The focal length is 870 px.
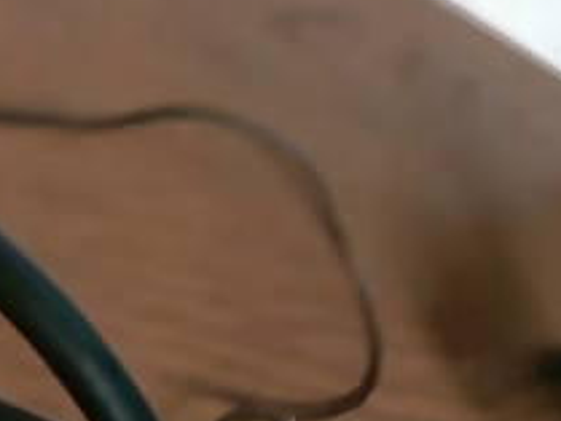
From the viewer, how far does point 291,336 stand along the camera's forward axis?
470 mm

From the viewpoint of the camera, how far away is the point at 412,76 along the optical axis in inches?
26.08

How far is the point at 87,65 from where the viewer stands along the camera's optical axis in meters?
0.419

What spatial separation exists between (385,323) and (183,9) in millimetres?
222

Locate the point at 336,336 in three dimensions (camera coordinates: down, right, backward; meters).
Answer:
(0.072, 0.031, -0.499)

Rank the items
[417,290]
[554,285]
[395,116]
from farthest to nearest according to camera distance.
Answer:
[554,285]
[395,116]
[417,290]

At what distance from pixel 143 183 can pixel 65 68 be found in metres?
0.067

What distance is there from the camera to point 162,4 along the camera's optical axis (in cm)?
47.5

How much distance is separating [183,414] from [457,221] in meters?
0.315

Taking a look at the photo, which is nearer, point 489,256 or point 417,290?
point 417,290

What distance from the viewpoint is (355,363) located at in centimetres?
50.5

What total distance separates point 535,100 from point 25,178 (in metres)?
0.573

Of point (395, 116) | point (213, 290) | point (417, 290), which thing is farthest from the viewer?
point (395, 116)

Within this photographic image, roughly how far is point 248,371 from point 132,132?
0.435 ft

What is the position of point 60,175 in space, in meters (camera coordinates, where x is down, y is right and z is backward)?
(-0.016, -0.100, -0.387)

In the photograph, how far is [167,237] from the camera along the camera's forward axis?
424mm

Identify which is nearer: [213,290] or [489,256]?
[213,290]

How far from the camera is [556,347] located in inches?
27.63

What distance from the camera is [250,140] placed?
497 mm

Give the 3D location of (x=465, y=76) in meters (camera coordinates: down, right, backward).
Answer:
(-0.109, 0.149, -0.734)

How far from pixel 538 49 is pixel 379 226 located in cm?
36.6

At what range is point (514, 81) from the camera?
0.800 meters

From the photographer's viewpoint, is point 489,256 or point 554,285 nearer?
point 489,256
